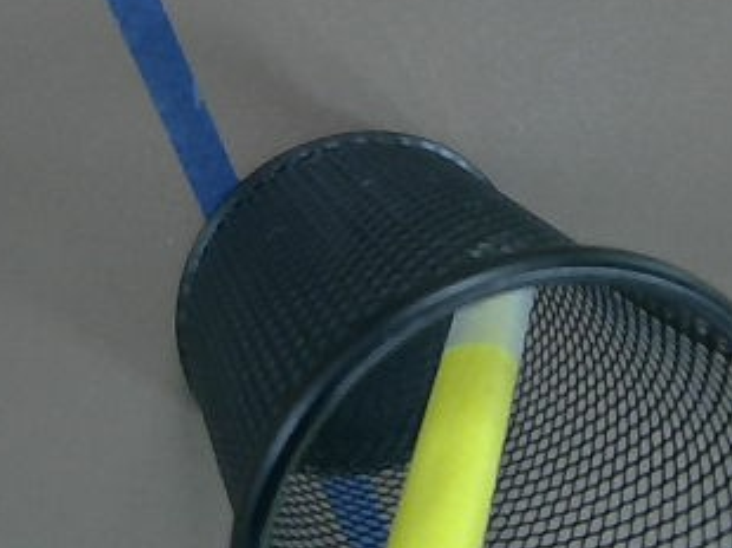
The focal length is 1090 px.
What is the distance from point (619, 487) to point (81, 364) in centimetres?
11.4

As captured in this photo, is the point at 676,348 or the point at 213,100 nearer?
the point at 676,348

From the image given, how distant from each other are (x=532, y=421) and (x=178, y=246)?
87 mm

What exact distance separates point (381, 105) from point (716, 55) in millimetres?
82

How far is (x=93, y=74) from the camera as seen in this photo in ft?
0.711

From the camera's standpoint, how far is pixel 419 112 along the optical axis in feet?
0.784

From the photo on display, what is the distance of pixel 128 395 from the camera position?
0.243 metres

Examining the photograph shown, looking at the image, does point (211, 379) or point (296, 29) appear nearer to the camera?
point (211, 379)

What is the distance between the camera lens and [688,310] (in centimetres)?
16.7

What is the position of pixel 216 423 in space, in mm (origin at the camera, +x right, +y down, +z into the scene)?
(-27, 27, 199)

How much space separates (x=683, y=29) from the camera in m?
0.250

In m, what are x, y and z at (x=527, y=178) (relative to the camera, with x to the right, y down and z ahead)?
(0.037, -0.022, 0.252)

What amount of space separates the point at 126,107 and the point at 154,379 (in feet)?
0.202

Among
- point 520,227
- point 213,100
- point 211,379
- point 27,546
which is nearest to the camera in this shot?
point 520,227

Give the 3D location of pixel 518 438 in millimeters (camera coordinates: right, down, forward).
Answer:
(34, 36, 248)

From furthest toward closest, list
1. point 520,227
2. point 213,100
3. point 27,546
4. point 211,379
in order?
point 27,546
point 213,100
point 211,379
point 520,227

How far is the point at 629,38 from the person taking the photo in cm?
24.7

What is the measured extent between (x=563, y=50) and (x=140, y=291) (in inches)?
4.25

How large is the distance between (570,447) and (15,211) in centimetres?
12.5

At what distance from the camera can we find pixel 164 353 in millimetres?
242

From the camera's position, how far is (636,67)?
0.250m

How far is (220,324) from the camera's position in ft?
0.667

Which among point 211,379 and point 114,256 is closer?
point 211,379
